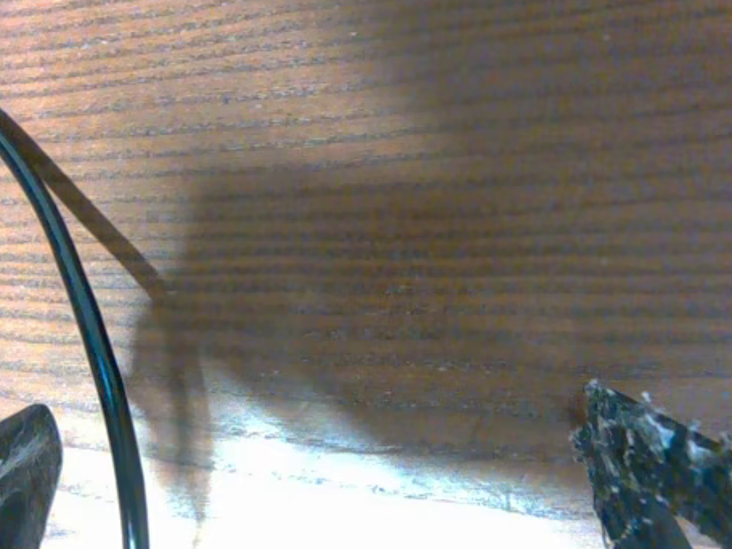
**Question:** What is the distance between the camera and pixel <389, 395>?
**Answer:** About 10.9 cm.

**Question:** What is the distance between the camera and pixel <426, 475>?
**Answer:** About 10.9 cm.

**Question:** What is the distance between the camera and pixel <419, 195>?
**Answer:** About 10.6 cm.

**Question:** What is the distance between the camera and pixel <239, 488>?
**Answer:** About 11.3 cm.

**Question:** What is the distance between the camera and pixel <257, 426>?
**Answer:** About 11.2 cm.

**Question:** What is the distance between the camera and pixel <204, 264>?
**Answer:** About 11.1 cm.

**Question:** Estimate the camera's range to pixel <101, 215>.
**Answer:** About 11.2 cm.

